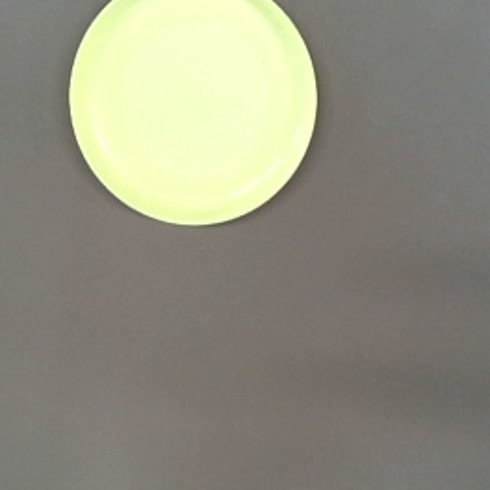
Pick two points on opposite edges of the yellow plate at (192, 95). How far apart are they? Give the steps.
Actual size ≈ 18.7 cm
Edges: (69, 98), (318, 98)
Size in pixels = 318 - 69 = 249 px
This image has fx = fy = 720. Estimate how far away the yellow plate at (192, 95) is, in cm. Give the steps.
Distance = focal length · actual size / size in pixels = 720 · 18.7 / 249 = 54.1 cm
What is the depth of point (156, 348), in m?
0.622
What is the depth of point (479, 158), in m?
0.557
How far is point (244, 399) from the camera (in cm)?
63.6
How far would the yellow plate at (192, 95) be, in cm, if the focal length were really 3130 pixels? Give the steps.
Distance = focal length · actual size / size in pixels = 3130 · 18.7 / 249 = 235.1 cm
